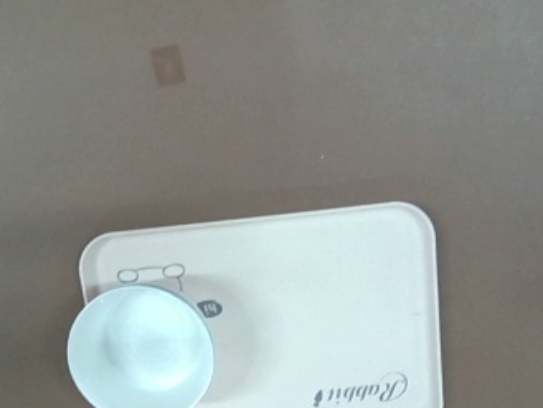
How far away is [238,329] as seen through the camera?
56.1 centimetres

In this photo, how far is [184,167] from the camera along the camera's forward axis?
546 millimetres

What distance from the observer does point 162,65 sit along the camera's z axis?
21.08 inches

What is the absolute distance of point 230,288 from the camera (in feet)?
1.826

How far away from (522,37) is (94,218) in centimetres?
38.2

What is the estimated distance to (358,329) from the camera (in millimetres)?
560

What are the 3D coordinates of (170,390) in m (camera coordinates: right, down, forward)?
(-0.087, 0.161, 0.539)

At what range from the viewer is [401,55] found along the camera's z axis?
0.534 meters

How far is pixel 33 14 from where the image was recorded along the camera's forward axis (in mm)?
531

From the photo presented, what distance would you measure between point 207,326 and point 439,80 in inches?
10.81

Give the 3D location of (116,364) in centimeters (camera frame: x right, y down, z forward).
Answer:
(-13.6, 13.9, 54.4)

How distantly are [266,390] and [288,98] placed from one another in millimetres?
257

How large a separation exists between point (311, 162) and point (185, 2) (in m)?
0.161

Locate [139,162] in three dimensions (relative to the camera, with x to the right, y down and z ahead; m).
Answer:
(-0.111, -0.034, 0.545)

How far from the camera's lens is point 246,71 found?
0.536m

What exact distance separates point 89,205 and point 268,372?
0.703 ft

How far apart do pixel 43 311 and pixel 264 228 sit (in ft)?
0.693

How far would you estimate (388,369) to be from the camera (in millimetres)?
564
